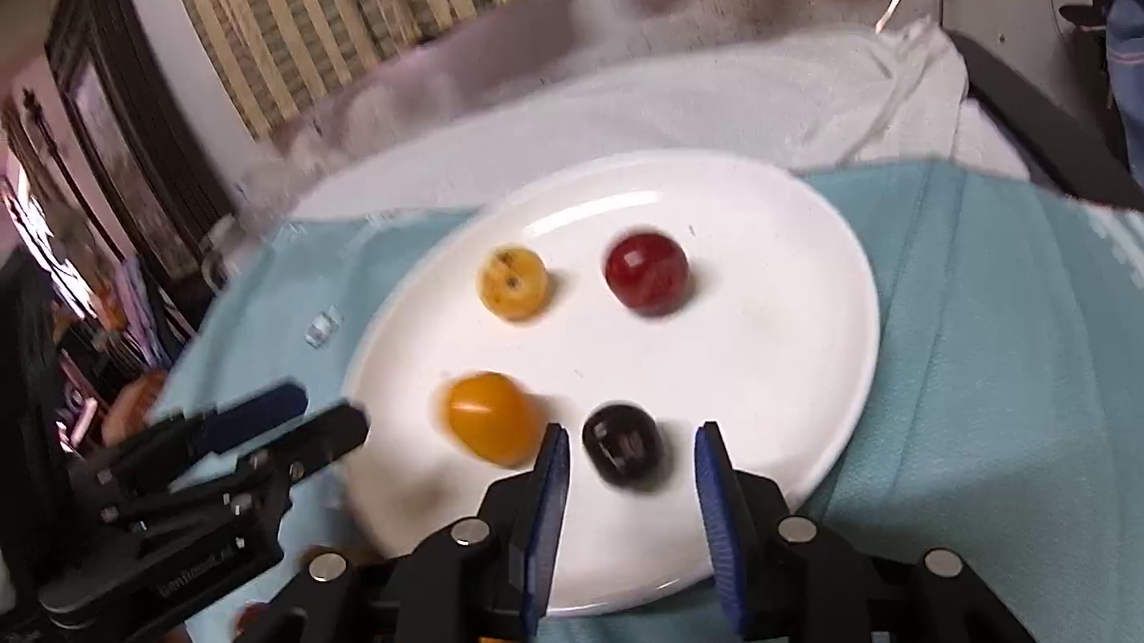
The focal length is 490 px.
Operator: Which is longer when measured in real life, the speckled yellow fruit at pixel (512, 281) or the small dark fruit at pixel (623, 444)?
Robot: the speckled yellow fruit
Operator: Thinking about the speckled yellow fruit at pixel (512, 281), would the teal cloth at pixel (1004, 432) need to go farther away from the camera or closer to the camera to end up in the same spot?
Robot: farther
Operator: one word, left or right: which side of the teal cloth at pixel (1004, 432) is the orange fruit at pixel (490, 417) on in the picture?
Robot: left
Operator: Moving the white plate at pixel (804, 303) horizontally to reach the small dark fruit at pixel (623, 444): right or left?
Robot: left
Operator: The speckled yellow fruit at pixel (512, 281) doesn't move, so does the small dark fruit at pixel (623, 444) have to travel farther from the camera or closer to the camera to get to it?
Robot: farther
Operator: The white plate at pixel (804, 303) stays put; if you carried the speckled yellow fruit at pixel (512, 281) there, would you move it right or left across the image?
Robot: right
Operator: From the camera's point of view, does the teal cloth at pixel (1004, 432) need to move closer or farther to get to the white plate at pixel (804, 303)?
Robot: farther
